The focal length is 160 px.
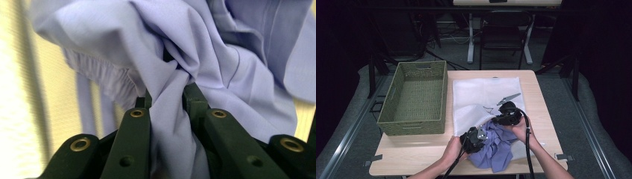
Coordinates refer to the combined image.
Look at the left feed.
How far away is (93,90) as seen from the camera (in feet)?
0.37

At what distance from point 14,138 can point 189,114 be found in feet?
0.50

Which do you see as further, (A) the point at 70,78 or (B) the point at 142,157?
(A) the point at 70,78

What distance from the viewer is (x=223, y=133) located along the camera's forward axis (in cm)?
5.8

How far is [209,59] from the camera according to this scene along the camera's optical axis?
0.326ft

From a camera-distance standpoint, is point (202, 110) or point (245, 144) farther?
point (202, 110)

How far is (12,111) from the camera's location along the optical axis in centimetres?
14.0

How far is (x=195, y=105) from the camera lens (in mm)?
75

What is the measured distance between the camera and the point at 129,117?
6.9cm

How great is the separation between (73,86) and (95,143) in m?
0.07

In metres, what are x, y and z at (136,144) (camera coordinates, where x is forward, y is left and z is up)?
(0.054, 0.007, -0.019)

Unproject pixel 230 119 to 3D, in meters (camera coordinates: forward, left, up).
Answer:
(0.065, -0.030, -0.012)

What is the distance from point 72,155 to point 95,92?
0.214 ft

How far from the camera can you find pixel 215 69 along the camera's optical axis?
0.332 ft

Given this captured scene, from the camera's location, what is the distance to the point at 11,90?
0.456 ft

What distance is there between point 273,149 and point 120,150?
52 millimetres
